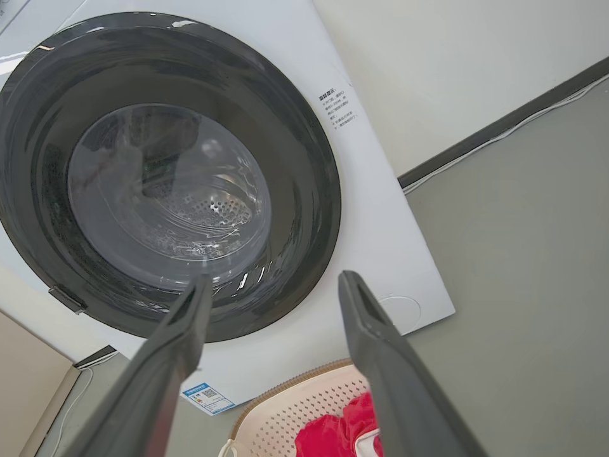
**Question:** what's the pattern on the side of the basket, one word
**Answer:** Holes

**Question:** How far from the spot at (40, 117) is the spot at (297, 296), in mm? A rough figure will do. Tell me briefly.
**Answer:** Just about 441 mm.

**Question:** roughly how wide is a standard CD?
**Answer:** A standard CD is 12 cm across.

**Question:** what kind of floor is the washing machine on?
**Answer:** A plain grey floor

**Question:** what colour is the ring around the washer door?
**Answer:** The ring around the washer door is black.

